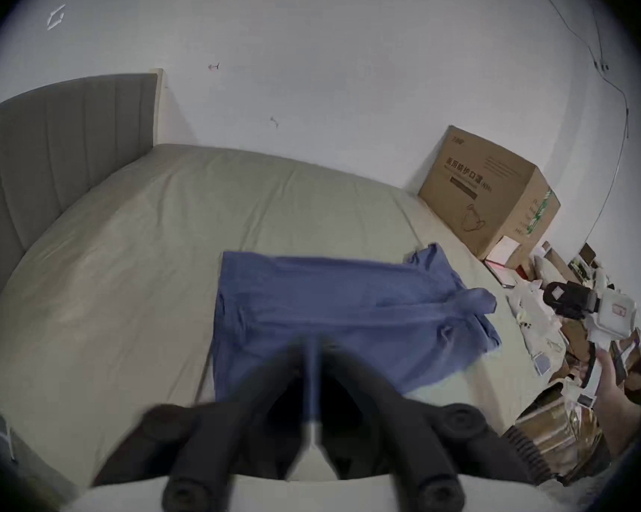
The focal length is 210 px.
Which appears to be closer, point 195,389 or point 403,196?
point 195,389

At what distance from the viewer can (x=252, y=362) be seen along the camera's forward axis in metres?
0.244

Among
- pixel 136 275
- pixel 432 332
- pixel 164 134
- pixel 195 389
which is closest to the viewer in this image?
pixel 195 389

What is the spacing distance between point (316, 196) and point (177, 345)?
1.941ft

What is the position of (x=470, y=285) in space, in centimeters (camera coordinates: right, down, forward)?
(48.3, 10.0, 57.9)

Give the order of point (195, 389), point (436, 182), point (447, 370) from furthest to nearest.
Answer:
point (436, 182) → point (447, 370) → point (195, 389)

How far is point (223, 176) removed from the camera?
0.621 meters

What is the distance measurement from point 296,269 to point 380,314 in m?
0.180

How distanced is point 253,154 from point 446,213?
3.329 feet

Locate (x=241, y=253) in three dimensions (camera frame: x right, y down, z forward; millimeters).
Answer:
(-150, -4, 388)

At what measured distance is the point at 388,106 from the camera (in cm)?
85.0

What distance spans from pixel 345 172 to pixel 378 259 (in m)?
0.691

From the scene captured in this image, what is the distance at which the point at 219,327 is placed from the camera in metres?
0.267

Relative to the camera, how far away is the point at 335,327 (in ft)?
1.071

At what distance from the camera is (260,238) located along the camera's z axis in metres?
0.442

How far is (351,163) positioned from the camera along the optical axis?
40.96 inches

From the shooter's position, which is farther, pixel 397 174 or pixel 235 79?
pixel 397 174

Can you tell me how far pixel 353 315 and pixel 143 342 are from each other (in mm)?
329

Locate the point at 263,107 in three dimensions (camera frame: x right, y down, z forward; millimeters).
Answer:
(-252, -666, 779)

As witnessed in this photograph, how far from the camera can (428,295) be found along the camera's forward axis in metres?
0.469

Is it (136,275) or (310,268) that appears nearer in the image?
(136,275)

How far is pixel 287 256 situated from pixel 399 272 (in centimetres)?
27.3

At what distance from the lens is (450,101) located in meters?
0.832
